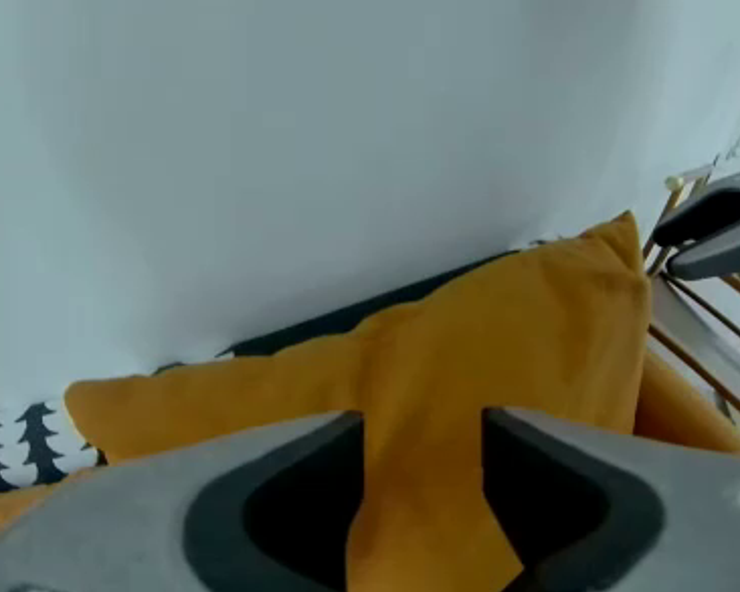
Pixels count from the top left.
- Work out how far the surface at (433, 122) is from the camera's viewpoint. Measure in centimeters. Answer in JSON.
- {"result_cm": 22.0}
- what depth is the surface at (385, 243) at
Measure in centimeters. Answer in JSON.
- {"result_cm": 27.5}
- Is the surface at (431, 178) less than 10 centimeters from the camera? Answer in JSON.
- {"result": false}
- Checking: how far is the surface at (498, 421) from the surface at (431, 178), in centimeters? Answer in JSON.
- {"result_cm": 22.3}
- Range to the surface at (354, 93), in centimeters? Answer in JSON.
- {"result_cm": 18.3}
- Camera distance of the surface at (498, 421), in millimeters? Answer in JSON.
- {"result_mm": 83}
